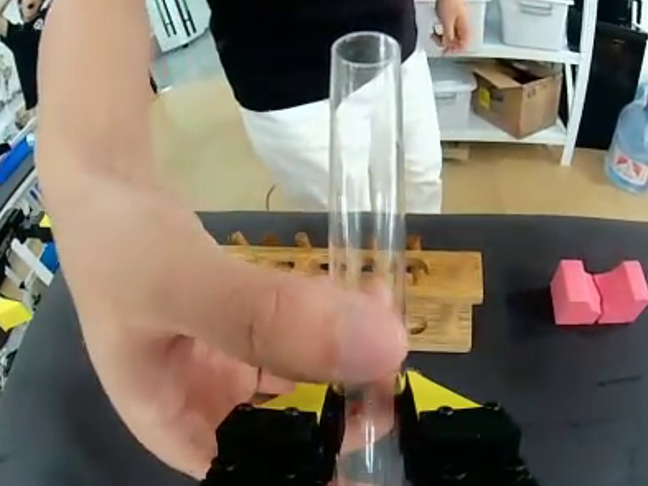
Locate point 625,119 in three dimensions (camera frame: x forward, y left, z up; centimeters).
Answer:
(101.8, -127.7, 56.5)

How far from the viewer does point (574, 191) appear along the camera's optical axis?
1238mm

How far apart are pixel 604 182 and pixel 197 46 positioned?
4220 millimetres

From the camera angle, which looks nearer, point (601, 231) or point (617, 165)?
point (601, 231)

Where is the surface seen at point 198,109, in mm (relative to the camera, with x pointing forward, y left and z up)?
(2831, 1155, 1181)

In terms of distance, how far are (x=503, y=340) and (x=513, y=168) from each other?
144.0 centimetres

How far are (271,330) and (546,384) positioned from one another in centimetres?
24.3

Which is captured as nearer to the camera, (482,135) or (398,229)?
(398,229)

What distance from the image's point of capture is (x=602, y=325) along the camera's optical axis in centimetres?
22.2

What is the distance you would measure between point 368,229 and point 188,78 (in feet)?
14.474

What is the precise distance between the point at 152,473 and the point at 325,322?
300mm

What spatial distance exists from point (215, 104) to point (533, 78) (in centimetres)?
250.4

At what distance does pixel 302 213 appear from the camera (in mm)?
397

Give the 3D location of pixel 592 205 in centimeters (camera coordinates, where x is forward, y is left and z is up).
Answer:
(116.9, -114.2, 17.5)

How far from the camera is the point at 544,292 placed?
260mm

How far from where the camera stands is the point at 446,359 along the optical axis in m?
0.250

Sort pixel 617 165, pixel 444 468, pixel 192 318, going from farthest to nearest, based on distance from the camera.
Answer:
1. pixel 617 165
2. pixel 192 318
3. pixel 444 468

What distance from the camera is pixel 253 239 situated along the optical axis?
38.9 cm

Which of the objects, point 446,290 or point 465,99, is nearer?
point 446,290

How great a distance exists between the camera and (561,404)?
196 mm

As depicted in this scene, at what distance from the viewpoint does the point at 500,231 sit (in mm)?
315

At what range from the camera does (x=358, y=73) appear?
9.9cm

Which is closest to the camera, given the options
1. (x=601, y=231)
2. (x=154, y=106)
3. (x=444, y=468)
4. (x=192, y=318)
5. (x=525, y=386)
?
(x=444, y=468)
